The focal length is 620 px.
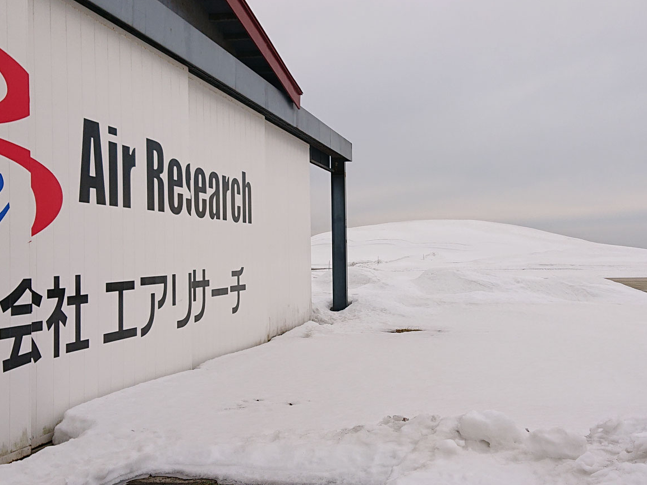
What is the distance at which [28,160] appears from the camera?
16.6 ft

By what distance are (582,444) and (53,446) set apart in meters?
3.95

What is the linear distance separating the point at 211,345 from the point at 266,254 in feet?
8.39

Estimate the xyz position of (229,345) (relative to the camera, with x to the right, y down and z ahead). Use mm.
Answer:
(-1332, 1476, 9065)

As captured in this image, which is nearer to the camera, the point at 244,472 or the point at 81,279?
the point at 244,472

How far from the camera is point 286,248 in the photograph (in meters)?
11.8

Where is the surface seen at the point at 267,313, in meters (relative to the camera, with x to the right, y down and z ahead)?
(-0.94, 1.19, 10.66)

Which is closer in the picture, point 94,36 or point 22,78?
point 22,78

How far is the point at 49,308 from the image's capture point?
209 inches

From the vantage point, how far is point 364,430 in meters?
4.88

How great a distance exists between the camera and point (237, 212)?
369 inches

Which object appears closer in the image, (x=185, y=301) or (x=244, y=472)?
(x=244, y=472)

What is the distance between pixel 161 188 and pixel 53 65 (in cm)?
198

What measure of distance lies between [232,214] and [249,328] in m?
1.88

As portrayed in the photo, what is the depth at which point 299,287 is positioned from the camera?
1255 cm

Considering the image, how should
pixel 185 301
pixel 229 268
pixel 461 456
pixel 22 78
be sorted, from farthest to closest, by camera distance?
pixel 229 268, pixel 185 301, pixel 22 78, pixel 461 456

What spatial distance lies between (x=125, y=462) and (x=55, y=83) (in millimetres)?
3190

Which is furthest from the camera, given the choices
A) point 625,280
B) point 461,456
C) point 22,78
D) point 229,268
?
point 625,280

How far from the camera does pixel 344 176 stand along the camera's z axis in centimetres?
1513

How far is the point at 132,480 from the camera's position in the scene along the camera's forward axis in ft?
14.3

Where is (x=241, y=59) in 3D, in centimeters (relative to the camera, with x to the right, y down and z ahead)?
(-138, -311, 1058)

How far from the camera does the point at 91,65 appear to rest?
19.5 feet

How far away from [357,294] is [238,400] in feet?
32.9
